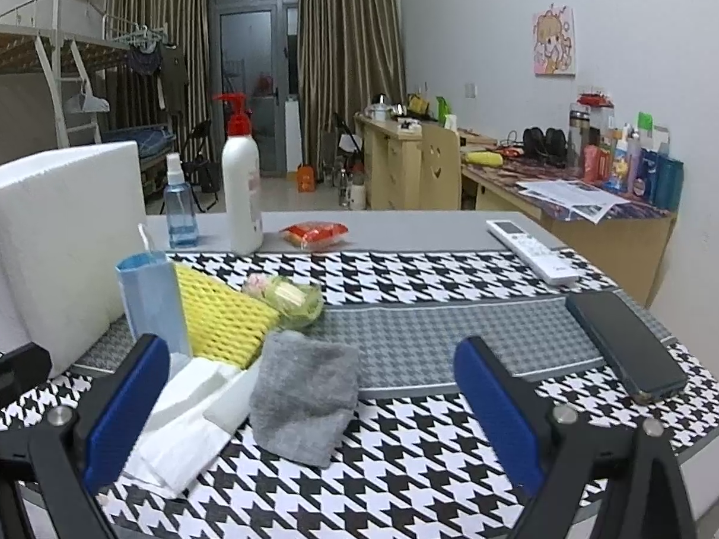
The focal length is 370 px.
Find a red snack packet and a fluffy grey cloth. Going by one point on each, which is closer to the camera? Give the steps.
Red snack packet: pixel (314, 234), depth ≈ 45.3 cm
Fluffy grey cloth: pixel (305, 396), depth ≈ 19.5 cm
Compare the depths: 19.5 < 45.3
Closer: fluffy grey cloth
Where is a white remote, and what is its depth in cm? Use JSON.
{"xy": [530, 251], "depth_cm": 39.8}
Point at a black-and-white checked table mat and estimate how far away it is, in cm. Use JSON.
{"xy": [311, 473], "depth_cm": 17.4}
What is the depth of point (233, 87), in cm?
370.9
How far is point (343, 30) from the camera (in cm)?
333.7
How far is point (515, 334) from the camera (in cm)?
28.0
